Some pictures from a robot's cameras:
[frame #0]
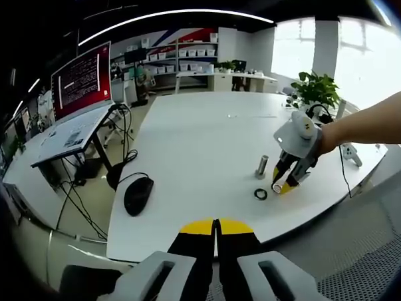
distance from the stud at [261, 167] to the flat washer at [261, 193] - 7.1 centimeters
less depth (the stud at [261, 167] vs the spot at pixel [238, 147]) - the stud at [261, 167]
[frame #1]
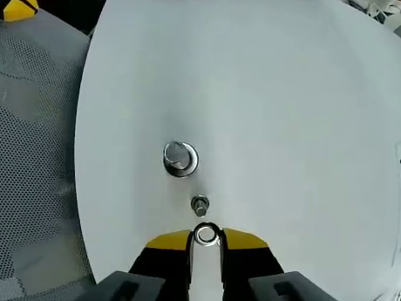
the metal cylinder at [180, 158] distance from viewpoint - 14.2 centimeters
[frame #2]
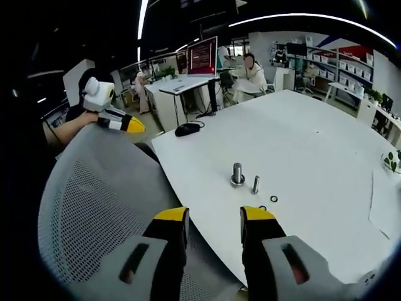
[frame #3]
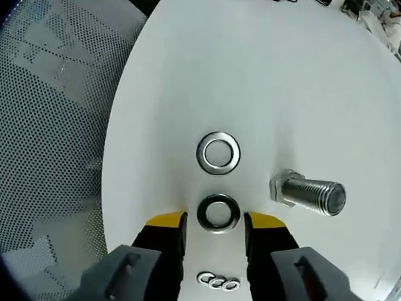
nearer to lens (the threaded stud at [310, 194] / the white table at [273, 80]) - the threaded stud
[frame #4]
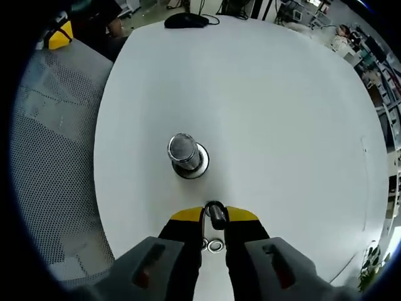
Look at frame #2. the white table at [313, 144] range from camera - 38.8 centimeters
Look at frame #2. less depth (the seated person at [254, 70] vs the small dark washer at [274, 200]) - the small dark washer
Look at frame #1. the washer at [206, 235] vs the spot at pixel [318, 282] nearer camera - the washer at [206, 235]
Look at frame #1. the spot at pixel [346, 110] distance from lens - 22.8 centimeters
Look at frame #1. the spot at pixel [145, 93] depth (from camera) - 22.4 centimeters
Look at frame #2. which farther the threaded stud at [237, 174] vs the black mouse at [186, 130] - the black mouse
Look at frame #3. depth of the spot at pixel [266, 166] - 12.7 centimeters
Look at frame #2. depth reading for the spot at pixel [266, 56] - 376.5 centimeters
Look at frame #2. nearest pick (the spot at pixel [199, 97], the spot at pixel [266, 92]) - the spot at pixel [266, 92]
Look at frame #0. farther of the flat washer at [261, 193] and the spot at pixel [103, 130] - the spot at pixel [103, 130]
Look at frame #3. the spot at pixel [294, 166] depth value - 12.5 centimeters
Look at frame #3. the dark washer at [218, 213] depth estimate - 12.6 centimeters
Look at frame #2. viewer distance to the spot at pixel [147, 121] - 336.9 centimeters
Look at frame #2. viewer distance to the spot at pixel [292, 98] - 79.5 centimeters
